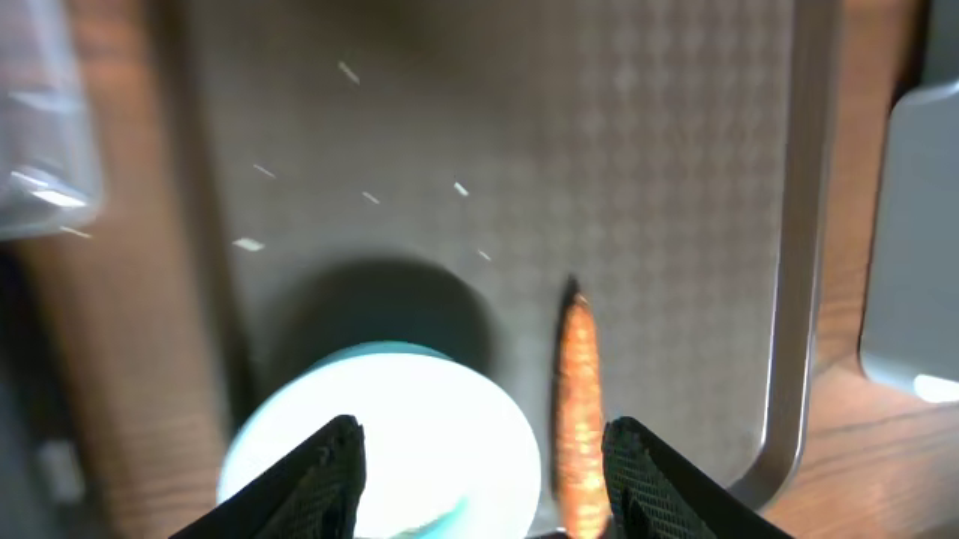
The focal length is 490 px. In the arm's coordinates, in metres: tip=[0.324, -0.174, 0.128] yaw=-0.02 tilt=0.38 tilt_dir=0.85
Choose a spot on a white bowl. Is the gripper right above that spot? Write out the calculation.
White bowl: pixel (451, 440)
Spot straight below the gripper: (409, 292)
Error right in the image ≈ 0.019 m
Error up in the image ≈ -0.076 m
Image right, in the arm's axes = (cos(yaw), sin(yaw)) = (cos(-0.02), sin(-0.02)) = (1.000, -0.020)
Image up, in the arm's axes = (-sin(yaw), cos(yaw)) = (0.020, 1.000)
Move = error right × image right + error up × image up = 0.019 × (1.000, -0.020) + (-0.076) × (0.020, 1.000) = (0.017, -0.076) m
Goal = tip + move = (0.324, -0.174) + (0.017, -0.076) = (0.341, -0.250) m
Distance to move = √(0.017² + (-0.076)²) = 0.078 m
Lined up (within 0.02 m)? 0.078 ≥ 0.02, so no
